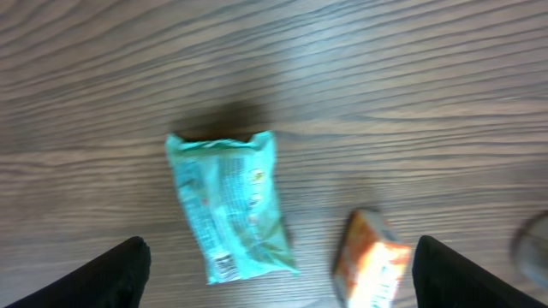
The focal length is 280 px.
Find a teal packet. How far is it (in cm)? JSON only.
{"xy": [223, 168], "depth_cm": 18.6}
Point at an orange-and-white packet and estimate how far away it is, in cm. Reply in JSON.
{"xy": [373, 253], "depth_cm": 18.4}
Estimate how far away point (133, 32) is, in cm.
19.7
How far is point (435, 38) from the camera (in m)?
0.200
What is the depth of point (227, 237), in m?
0.202
